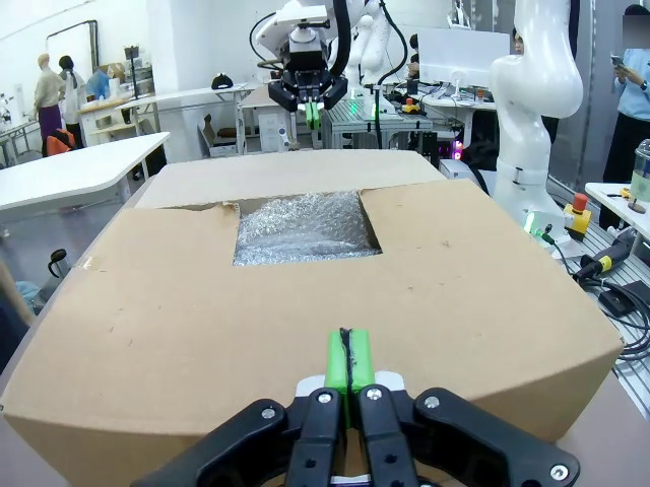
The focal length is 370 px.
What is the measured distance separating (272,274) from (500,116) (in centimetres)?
62.4

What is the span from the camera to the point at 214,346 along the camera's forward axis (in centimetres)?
17.6

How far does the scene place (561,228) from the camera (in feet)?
2.28

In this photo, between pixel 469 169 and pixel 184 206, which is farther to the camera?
pixel 469 169

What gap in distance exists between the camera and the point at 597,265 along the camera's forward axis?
57.2cm

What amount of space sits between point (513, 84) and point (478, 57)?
1732 mm

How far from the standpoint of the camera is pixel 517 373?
14.9cm

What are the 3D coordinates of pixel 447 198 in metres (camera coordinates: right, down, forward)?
(0.115, -0.046, 0.325)

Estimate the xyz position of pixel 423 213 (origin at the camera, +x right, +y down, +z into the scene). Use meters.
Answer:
(0.084, -0.029, 0.299)

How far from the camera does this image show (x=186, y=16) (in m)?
3.08

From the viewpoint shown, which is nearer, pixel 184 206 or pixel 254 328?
pixel 254 328

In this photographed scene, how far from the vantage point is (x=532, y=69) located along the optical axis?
0.51 m

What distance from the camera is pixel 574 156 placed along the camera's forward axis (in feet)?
9.75

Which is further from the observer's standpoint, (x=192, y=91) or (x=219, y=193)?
(x=192, y=91)

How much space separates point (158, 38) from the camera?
117.39 inches

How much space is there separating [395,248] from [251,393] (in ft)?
0.47

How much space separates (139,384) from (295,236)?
6.63 inches

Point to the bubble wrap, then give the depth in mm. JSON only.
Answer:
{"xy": [300, 225], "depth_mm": 304}
